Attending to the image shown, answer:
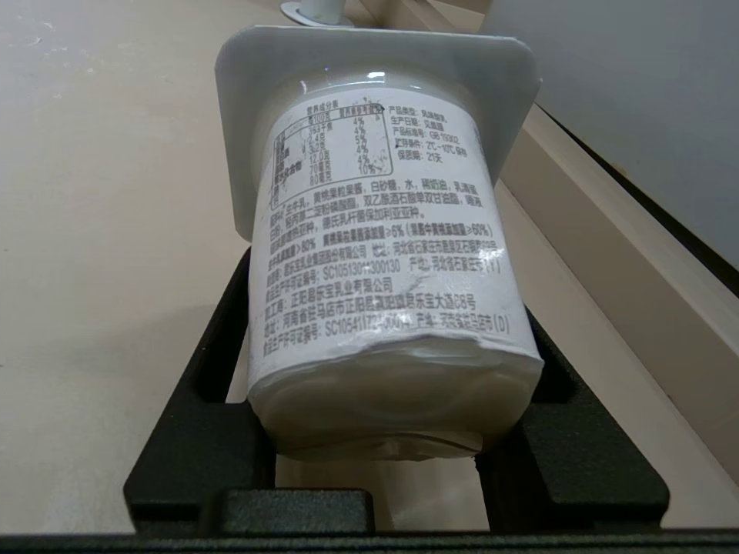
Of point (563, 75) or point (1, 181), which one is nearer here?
point (1, 181)

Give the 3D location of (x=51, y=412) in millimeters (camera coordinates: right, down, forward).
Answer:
(-67, 29, 100)

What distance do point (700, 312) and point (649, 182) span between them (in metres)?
0.121

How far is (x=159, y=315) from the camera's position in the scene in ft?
0.417

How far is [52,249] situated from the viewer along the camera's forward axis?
0.426 feet

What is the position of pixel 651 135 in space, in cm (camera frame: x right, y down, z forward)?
(14.7, -7.4, 27.8)

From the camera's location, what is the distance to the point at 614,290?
201 millimetres

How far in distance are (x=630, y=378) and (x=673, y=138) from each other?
0.501 feet

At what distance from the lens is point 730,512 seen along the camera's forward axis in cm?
14.8

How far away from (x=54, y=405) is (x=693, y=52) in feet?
0.997

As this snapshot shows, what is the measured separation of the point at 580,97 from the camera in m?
0.315

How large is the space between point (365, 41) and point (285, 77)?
17 mm

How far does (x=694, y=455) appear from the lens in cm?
16.0

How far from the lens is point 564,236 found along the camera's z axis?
8.80 inches

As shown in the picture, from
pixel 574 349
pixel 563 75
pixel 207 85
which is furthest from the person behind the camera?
pixel 563 75

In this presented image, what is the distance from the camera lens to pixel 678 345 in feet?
0.590

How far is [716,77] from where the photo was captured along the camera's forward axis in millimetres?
250

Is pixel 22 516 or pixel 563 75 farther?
pixel 563 75

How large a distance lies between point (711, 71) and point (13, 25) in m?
0.323

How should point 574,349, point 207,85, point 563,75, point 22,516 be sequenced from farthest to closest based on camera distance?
point 563,75, point 207,85, point 574,349, point 22,516

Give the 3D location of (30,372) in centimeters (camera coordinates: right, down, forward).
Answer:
(-7.5, 2.1, 10.4)

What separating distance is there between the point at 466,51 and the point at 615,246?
5.46 inches
